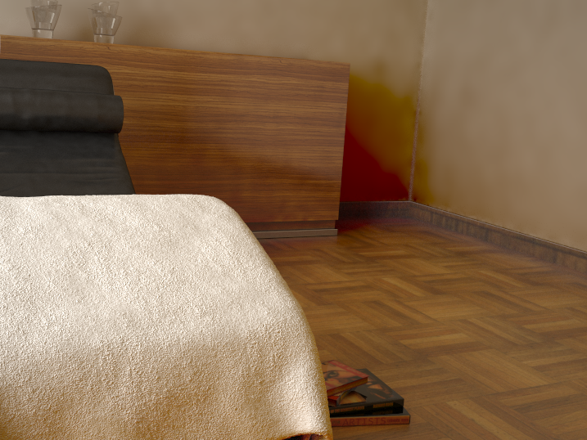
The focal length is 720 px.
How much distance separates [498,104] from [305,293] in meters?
1.74

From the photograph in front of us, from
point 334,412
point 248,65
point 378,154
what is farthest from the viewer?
point 378,154

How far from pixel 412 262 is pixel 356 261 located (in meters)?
0.27

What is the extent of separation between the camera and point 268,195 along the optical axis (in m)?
3.56

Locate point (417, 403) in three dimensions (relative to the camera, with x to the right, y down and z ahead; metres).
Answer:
(0.31, 0.46, 1.88)

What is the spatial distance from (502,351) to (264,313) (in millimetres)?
1239

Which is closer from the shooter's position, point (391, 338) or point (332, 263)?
point (391, 338)

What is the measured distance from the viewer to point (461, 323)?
8.32 ft

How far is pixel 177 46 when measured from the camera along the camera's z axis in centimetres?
364

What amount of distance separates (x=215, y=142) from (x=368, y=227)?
113 centimetres

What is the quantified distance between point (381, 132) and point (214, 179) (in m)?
1.34

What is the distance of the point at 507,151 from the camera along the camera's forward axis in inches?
149

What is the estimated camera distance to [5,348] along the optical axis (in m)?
1.08

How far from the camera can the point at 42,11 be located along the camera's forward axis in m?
2.99

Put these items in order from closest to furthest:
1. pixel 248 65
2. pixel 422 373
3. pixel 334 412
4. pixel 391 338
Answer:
1. pixel 334 412
2. pixel 422 373
3. pixel 391 338
4. pixel 248 65

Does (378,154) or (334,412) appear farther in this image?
(378,154)

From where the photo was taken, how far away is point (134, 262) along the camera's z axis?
52.3 inches

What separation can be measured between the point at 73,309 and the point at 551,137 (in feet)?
9.51

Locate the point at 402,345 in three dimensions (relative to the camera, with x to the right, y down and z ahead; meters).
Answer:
(0.34, 0.39, 2.28)

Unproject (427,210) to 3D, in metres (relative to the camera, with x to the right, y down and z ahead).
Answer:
(0.81, -0.06, 4.38)

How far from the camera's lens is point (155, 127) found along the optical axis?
10.6ft

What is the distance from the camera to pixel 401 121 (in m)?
4.38

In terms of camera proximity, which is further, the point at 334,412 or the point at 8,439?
the point at 334,412
